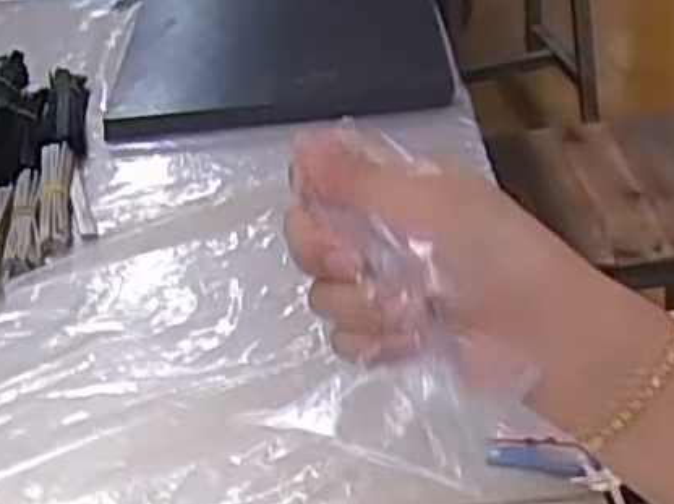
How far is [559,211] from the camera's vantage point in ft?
3.64

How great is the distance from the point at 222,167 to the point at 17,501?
0.34 m

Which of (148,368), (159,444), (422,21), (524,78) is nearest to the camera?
(159,444)

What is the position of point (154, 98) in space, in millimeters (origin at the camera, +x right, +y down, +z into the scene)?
(-154, -130, 866)

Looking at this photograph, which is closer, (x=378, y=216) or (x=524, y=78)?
(x=378, y=216)

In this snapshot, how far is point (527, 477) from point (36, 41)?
701 mm

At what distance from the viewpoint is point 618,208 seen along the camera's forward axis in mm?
1095

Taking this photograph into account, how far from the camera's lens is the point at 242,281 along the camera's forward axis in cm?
69.8

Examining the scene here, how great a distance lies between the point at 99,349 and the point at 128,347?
1.8 centimetres

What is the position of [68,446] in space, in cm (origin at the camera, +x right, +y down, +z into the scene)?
(-15.3, 11.1, 58.2)

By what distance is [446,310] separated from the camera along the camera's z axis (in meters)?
0.35

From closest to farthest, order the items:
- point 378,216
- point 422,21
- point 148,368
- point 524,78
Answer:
point 378,216, point 148,368, point 422,21, point 524,78

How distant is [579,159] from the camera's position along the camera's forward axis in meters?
1.16

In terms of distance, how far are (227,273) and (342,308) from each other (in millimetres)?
350

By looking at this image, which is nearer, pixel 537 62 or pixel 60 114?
pixel 60 114

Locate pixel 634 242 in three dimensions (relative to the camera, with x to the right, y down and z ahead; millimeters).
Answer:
(302, -10, 1058)

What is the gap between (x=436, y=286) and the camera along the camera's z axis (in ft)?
1.12

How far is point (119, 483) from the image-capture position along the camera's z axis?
0.56 meters

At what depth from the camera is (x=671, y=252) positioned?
3.440 feet

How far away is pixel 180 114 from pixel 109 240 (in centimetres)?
15.9

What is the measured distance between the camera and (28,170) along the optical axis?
79.5 centimetres

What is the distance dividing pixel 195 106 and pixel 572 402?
575 mm
